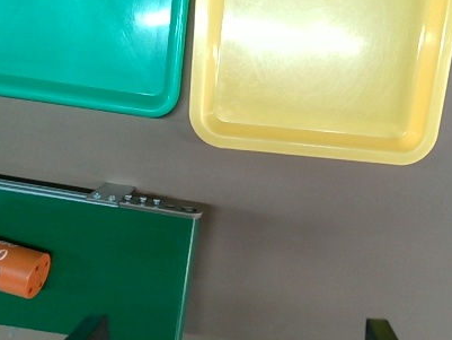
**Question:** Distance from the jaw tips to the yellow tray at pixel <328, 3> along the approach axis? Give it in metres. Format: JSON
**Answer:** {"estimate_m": 0.320}

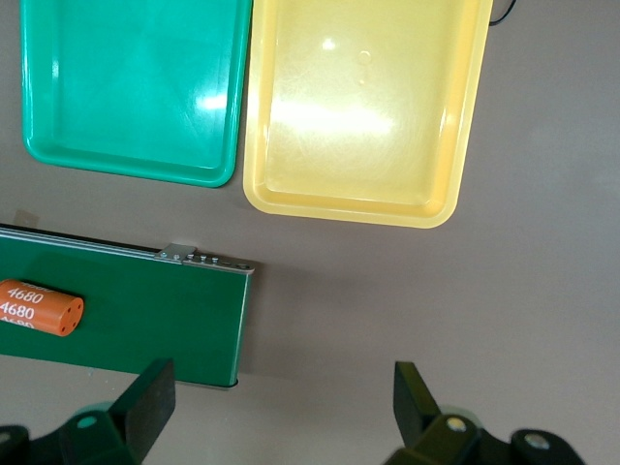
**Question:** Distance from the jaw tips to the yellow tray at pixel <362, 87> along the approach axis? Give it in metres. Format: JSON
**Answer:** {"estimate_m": 0.319}

